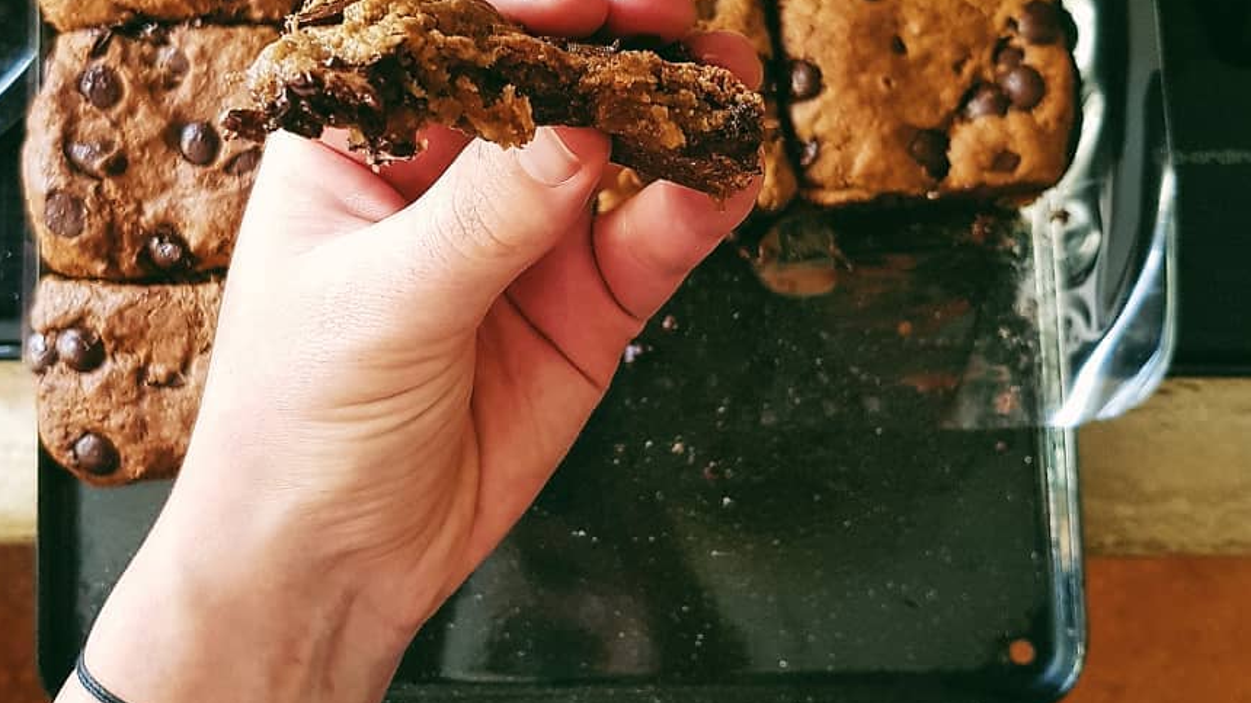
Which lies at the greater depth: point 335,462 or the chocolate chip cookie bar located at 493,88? Point 335,462
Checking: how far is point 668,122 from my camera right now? 357 mm
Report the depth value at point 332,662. 412 mm
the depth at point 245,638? 402 mm
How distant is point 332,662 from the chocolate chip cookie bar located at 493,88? 138 mm
